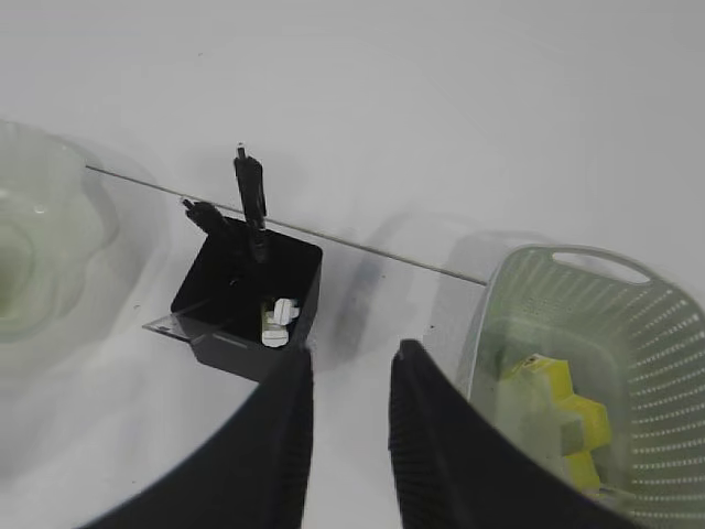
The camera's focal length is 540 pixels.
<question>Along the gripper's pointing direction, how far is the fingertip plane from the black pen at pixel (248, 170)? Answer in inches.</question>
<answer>8.0 inches</answer>
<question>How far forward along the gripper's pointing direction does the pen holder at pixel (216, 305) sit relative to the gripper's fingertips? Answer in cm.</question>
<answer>20.9 centimeters</answer>
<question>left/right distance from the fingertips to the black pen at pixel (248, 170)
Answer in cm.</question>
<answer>left: 5.5 centimeters</answer>
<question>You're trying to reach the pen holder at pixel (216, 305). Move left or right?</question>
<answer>left</answer>
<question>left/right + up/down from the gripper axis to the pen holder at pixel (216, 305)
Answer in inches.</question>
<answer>left: 3.3 inches; down: 4.4 inches</answer>
